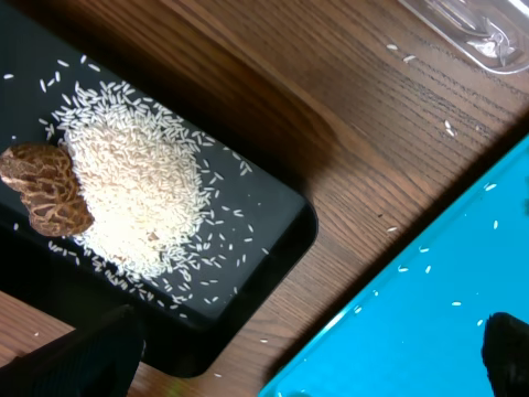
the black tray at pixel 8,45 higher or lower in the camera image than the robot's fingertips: higher
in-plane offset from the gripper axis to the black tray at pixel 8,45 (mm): left 184 / up 61
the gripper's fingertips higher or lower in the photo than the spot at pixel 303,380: higher
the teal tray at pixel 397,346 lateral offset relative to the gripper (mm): right 69
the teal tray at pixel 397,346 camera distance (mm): 292
